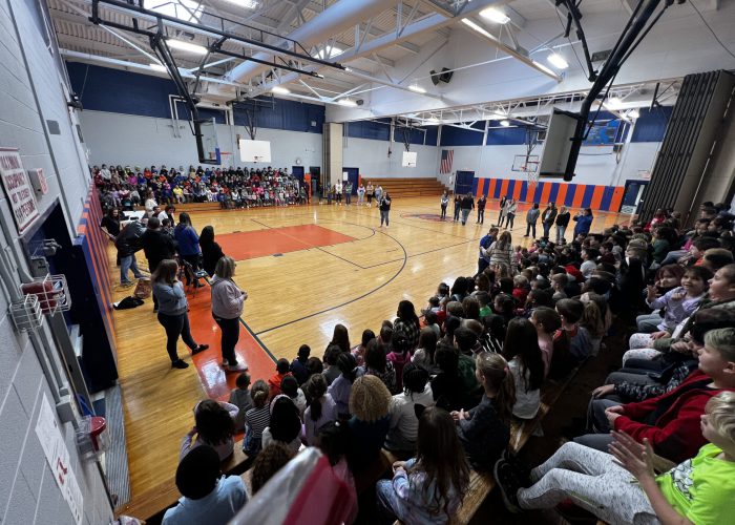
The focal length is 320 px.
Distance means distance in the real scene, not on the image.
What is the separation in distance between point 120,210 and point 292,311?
32.1 ft

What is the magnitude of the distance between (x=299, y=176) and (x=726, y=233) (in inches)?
753

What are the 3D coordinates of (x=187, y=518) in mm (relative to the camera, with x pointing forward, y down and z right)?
(1466, 1183, -833)

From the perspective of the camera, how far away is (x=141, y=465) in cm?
274

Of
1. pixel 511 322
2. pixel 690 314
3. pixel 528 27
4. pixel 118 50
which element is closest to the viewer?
pixel 511 322

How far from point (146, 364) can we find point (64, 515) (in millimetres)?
3077

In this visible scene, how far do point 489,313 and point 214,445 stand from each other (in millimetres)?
2959

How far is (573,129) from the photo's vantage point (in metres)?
5.26

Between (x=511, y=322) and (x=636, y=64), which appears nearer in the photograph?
(x=511, y=322)

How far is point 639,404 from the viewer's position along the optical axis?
2.08m

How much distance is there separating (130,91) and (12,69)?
50.5ft

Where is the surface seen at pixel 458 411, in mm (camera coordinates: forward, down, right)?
(2471, 1158, 708)

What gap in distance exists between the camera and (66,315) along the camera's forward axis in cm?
321

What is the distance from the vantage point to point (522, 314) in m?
3.81

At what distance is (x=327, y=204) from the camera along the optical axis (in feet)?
62.5

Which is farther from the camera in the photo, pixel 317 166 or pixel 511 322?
pixel 317 166

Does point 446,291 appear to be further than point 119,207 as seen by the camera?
No

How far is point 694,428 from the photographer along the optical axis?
158 centimetres

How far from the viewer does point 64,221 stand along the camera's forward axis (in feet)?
10.1

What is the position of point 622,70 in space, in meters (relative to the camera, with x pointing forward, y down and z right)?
(8.21, -4.96, 6.60)

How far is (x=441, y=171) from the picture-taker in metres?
28.0

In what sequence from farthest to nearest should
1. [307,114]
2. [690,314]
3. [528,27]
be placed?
[307,114] > [528,27] > [690,314]

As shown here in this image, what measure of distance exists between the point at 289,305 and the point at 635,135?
21.4 meters
